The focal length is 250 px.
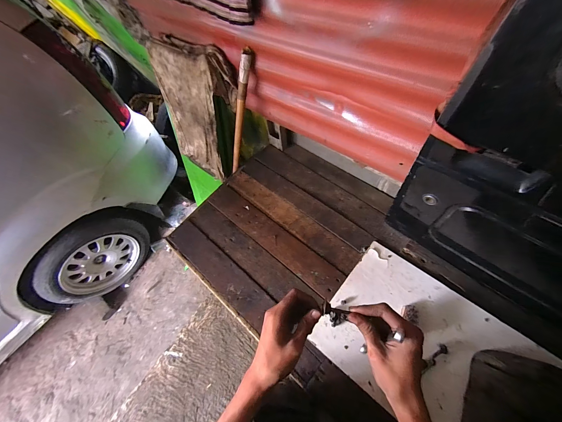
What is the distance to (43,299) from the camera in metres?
1.211

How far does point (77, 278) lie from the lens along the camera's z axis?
4.270 feet

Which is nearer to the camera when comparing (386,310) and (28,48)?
(386,310)

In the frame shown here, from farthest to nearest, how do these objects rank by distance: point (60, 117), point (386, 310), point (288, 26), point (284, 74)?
1. point (60, 117)
2. point (284, 74)
3. point (288, 26)
4. point (386, 310)

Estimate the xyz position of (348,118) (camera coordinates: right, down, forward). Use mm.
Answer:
(187, -257, 683)

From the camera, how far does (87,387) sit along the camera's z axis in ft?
4.261

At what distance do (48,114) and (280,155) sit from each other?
93.0 cm

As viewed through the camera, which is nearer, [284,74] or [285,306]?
[285,306]

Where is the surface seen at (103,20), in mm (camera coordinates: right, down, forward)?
(-1088, -1165, 1515)

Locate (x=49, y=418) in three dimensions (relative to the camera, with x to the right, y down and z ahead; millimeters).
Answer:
(-1165, 1045, 1248)

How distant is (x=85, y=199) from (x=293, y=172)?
990 mm

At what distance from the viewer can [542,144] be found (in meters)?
0.386

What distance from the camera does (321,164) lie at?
976 millimetres

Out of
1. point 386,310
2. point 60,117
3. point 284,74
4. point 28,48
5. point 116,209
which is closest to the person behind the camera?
point 386,310

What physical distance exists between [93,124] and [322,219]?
3.498 feet

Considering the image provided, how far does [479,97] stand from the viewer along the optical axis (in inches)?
15.39

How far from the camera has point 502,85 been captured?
14.29 inches

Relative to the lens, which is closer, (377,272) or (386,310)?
(386,310)

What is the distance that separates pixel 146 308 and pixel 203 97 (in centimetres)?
129.0

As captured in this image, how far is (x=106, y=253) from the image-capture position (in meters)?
1.373

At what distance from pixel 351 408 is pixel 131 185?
1360mm

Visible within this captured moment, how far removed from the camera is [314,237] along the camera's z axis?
0.831m

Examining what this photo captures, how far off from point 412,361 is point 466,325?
496mm
